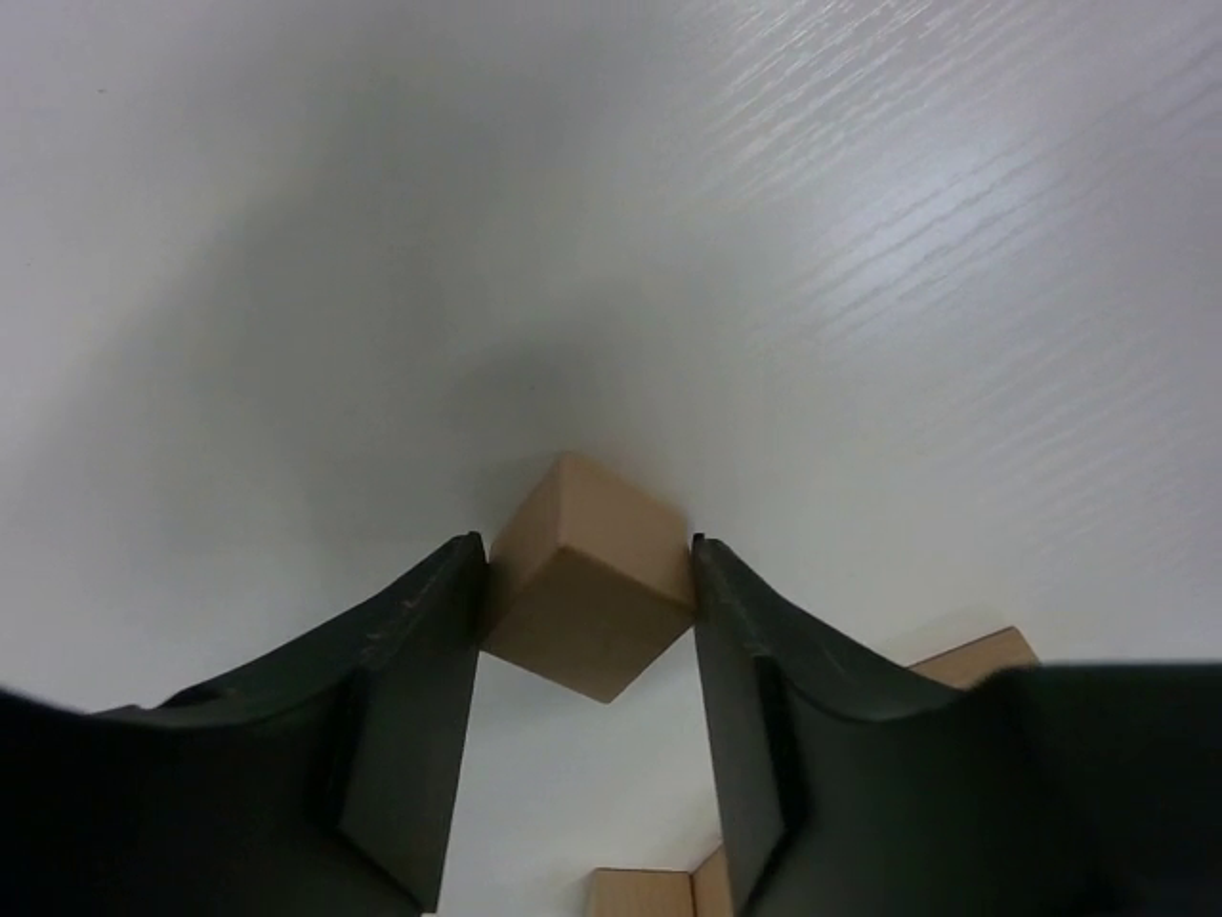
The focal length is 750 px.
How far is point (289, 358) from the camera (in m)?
0.133
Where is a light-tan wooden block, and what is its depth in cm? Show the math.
Location: (592, 597)
Edges: (541, 675), (643, 493)
Apparent size = sqrt((643 - 541)^2 + (675 - 493)^2) = 209 px
Real size ≈ 3.9 cm
Depth = focal length * real size / apparent size = 750 * 3.9 / 209 = 14.0 cm
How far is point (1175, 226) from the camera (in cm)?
12.7
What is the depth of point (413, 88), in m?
0.110
